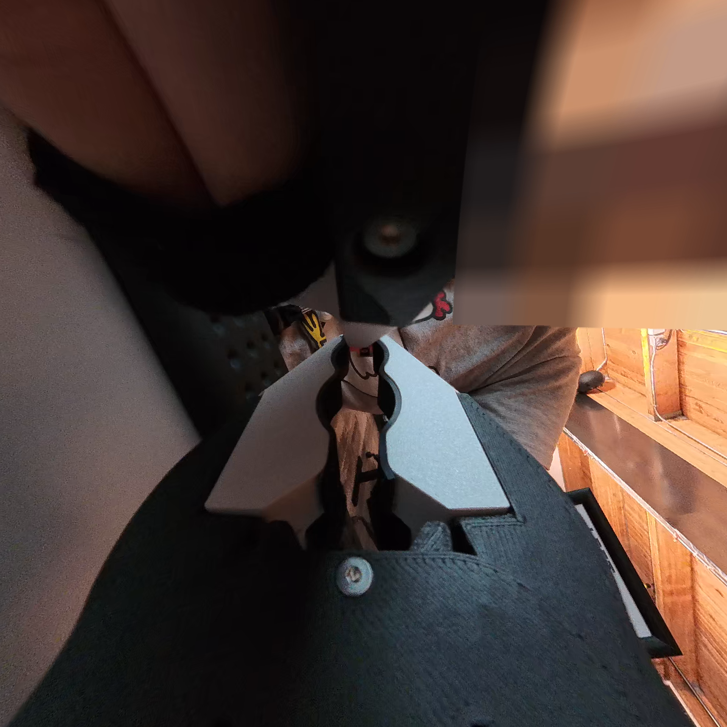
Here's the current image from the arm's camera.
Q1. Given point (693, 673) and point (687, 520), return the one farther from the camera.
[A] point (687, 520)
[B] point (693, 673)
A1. B

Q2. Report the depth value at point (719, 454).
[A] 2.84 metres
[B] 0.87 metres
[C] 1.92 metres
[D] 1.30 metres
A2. A

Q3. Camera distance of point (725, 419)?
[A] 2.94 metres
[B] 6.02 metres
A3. A

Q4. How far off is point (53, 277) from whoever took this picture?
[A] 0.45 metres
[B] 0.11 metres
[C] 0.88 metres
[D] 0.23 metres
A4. B

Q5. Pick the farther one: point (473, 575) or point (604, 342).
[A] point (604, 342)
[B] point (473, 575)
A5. A

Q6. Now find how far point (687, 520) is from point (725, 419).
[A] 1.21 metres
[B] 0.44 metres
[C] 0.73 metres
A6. A

